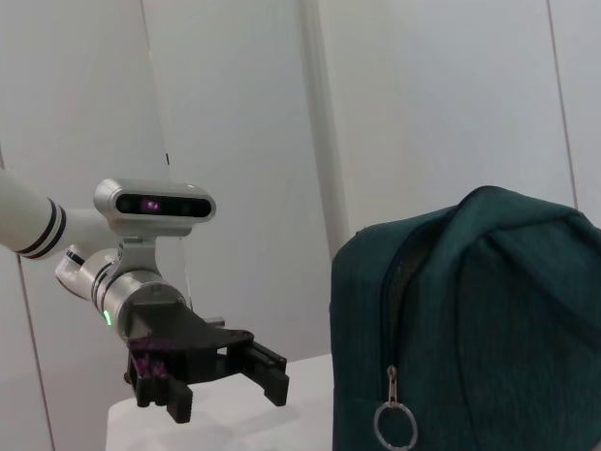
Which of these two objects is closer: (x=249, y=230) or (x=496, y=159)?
(x=496, y=159)

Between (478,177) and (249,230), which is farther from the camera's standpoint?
(249,230)

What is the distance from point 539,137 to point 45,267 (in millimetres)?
933

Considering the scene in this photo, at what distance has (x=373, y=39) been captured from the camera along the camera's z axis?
3.362 feet

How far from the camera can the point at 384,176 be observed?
106.6cm

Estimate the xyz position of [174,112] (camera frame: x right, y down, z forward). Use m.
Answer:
(-0.266, -0.239, 1.253)

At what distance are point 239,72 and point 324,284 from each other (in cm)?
49.8

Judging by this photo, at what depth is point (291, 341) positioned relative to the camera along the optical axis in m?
1.266

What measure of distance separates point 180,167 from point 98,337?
381 millimetres

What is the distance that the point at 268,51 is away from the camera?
1288 millimetres

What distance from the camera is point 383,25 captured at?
3.250ft

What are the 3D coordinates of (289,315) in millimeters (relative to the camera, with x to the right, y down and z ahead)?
(-24, 195, 1267)

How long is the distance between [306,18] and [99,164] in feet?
1.765

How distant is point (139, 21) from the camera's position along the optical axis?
1.255m

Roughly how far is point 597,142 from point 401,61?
405 millimetres

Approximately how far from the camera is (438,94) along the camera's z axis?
34.51 inches

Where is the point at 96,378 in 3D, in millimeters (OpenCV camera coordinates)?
(-402, 302, 1170)

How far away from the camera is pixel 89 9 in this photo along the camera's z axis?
124.0cm

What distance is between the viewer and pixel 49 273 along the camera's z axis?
3.833 ft

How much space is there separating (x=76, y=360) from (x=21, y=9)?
717mm

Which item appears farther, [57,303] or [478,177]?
[57,303]
